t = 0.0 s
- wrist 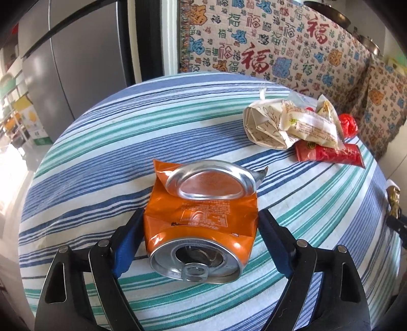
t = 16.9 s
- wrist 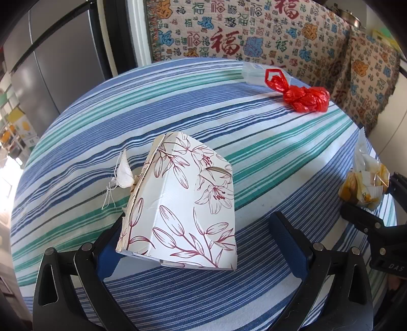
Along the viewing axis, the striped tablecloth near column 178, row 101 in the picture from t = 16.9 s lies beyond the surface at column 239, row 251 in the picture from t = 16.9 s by 107 mm.
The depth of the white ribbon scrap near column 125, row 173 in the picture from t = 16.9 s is 89 mm.
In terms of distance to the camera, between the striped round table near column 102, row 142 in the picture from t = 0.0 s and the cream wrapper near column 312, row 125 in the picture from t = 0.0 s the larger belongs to the striped round table.
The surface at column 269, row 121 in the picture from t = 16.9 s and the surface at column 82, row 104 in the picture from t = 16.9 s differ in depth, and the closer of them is the surface at column 269, row 121 in the picture from t = 16.9 s.
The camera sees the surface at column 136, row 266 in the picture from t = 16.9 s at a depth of 85 mm.
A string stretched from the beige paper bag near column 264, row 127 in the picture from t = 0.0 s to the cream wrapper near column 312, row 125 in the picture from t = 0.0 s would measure 55 mm.
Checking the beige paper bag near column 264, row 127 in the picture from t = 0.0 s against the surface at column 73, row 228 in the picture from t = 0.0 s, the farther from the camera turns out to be the beige paper bag near column 264, row 127 in the picture from t = 0.0 s.
